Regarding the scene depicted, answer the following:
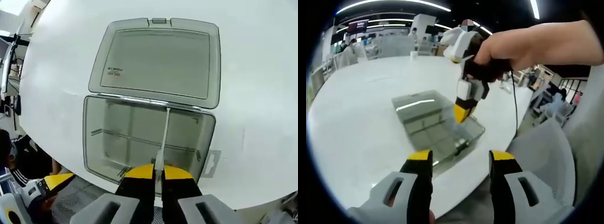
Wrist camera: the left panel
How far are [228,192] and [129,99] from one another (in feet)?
0.76

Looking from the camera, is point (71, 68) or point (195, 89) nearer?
point (195, 89)

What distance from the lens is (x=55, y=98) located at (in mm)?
230

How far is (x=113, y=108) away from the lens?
0.19m

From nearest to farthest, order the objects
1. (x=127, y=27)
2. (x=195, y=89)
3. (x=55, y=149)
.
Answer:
(x=195, y=89), (x=127, y=27), (x=55, y=149)

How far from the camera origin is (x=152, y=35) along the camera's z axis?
0.480 ft

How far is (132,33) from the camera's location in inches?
5.94

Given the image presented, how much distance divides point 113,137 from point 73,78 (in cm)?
14.8

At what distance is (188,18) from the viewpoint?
14.7cm

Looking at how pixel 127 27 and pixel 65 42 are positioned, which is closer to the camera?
pixel 127 27

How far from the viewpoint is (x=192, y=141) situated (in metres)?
0.16

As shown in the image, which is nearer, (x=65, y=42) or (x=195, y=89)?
(x=195, y=89)

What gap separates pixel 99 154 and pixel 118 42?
18.3 cm

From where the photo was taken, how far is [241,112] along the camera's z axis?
14.0 centimetres

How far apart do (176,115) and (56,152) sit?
0.32 meters

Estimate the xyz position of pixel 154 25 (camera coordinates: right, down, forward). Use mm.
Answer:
(7, -122, 140)

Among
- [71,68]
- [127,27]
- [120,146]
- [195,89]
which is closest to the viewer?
[195,89]

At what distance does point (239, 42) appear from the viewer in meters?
0.13

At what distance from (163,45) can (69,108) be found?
0.705ft

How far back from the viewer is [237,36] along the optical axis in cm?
12.9

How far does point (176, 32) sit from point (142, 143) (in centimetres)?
16.8

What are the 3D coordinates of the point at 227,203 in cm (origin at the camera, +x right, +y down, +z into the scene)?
(15.1, 17.9, 14.9)

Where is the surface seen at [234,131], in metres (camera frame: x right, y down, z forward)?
(0.124, 0.028, 0.145)
